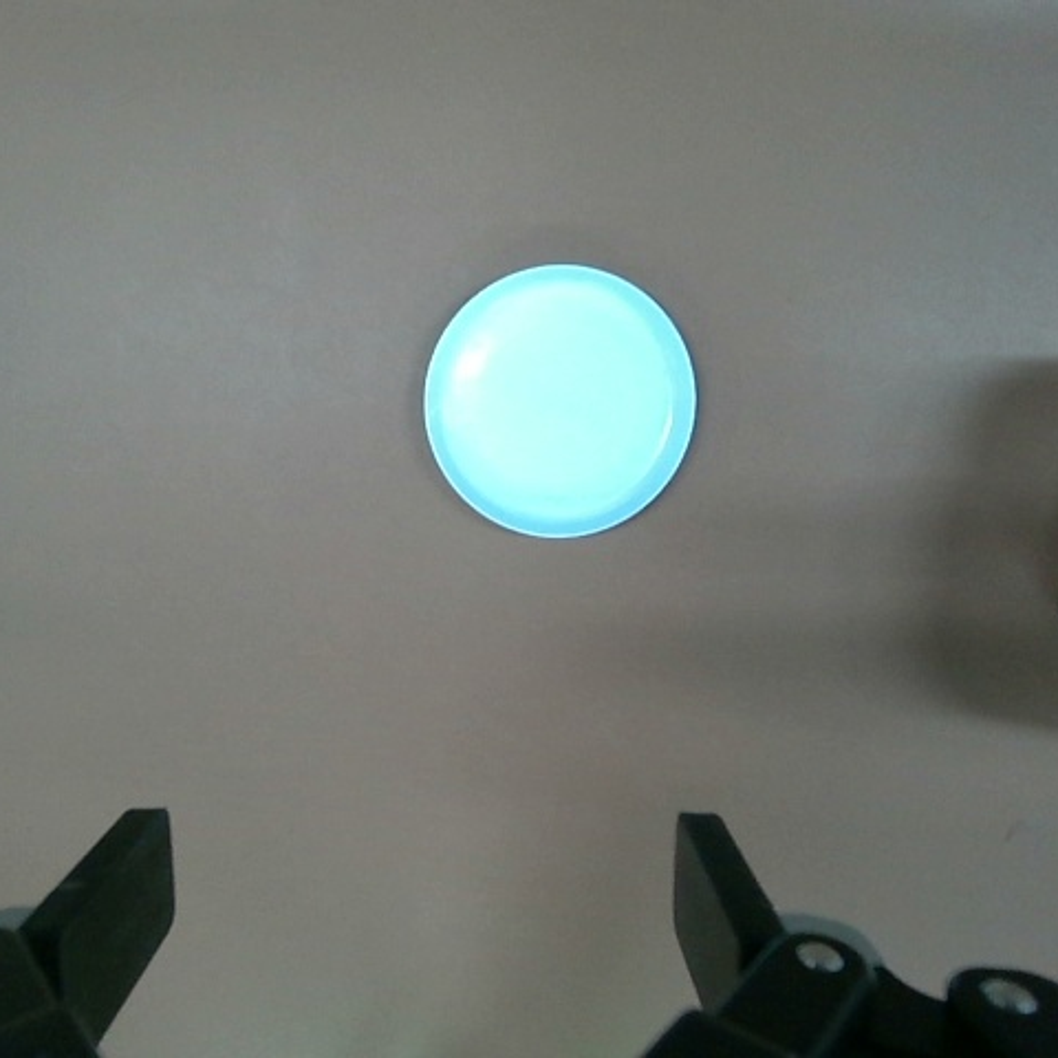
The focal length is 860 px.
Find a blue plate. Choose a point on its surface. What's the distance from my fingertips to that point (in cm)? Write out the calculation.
Where the fingertips would meet: pixel (422, 861), depth ≈ 16.4 cm
Blue plate: pixel (560, 380), depth ≈ 59.7 cm
Ahead = object depth − fingertip depth = 59.7 − 16.4 = 43.3 cm
Right of the fingertips ≈ 6.9 cm
Down from the fingertips ≈ -17.3 cm
Straight-line distance = √(ahead² + right² + down²) = √(43.3² + 6.9² + (-17.3)²) = 47.1 cm
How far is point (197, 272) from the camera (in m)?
0.61
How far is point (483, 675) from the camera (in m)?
0.64
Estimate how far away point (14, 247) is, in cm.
61.8
